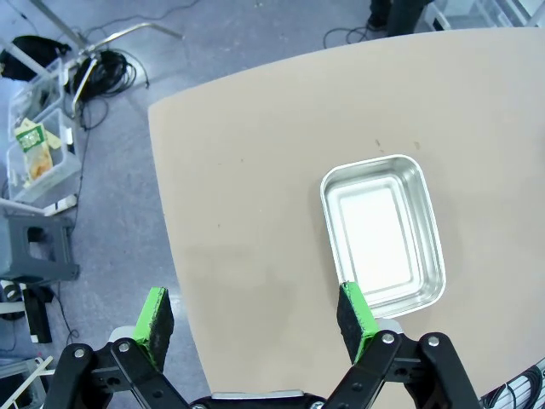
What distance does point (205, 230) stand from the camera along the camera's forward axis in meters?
0.42

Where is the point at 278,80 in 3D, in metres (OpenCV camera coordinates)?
(0.010, -0.193, 0.438)

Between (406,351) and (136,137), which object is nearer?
(406,351)

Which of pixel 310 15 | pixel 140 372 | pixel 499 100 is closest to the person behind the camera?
pixel 140 372

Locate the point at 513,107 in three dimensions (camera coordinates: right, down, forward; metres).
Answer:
(0.407, -0.171, 0.388)

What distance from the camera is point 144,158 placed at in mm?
1392

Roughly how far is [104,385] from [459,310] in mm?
431

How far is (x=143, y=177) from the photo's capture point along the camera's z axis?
4.531ft

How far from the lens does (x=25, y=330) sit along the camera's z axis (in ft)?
4.66

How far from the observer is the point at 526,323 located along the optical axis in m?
0.34

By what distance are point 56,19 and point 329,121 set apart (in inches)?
58.04

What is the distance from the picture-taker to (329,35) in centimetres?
136.0

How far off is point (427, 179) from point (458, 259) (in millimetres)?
121

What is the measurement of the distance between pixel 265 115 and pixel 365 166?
161 mm

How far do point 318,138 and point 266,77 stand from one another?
12.5 cm

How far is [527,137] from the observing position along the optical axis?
0.38 m

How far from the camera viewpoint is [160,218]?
1.35 metres

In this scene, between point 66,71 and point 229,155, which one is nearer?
point 229,155

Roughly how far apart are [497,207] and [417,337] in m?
0.22

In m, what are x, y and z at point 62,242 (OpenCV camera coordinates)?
(-1.089, 0.174, 1.343)

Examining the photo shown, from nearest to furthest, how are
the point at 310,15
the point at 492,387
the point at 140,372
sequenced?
the point at 140,372, the point at 492,387, the point at 310,15

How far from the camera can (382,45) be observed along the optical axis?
42.8cm
